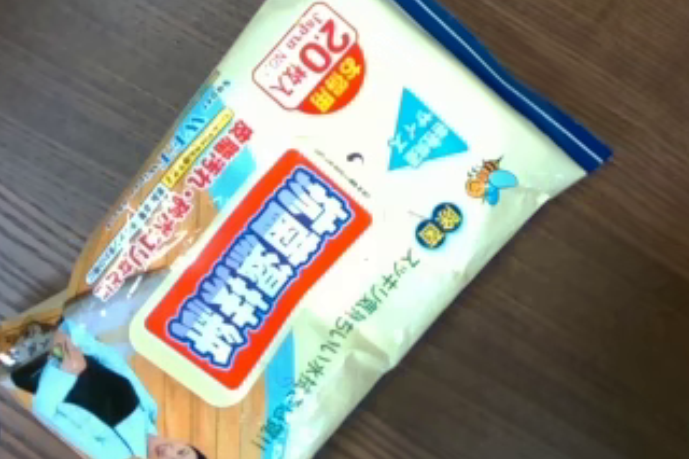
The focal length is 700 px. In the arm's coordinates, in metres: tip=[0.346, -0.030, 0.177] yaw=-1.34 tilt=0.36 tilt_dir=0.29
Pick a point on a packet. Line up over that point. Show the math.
Packet: pixel (358, 158)
Where the gripper would land: (350, 196)
Gap right in the image ≈ 0.003 m
Gap up in the image ≈ 0.014 m
Image right, in the arm's axes = (cos(yaw), sin(yaw)) = (cos(-1.34), sin(-1.34)) = (0.229, -0.973)
Image up, in the arm's axes = (-sin(yaw), cos(yaw)) = (0.973, 0.229)
Move = gap right × image right + gap up × image up = 0.003 × (0.229, -0.973) + 0.014 × (0.973, 0.229) = (0.014, 0.000) m
Target = tip + move = (0.346, -0.030) + (0.014, 0.000) = (0.360, -0.030) m
Length of the move = √(0.014² + 0.000²) = 0.014 m
Already lined up (within 0.02 m)? 0.014 < 0.02, so yes
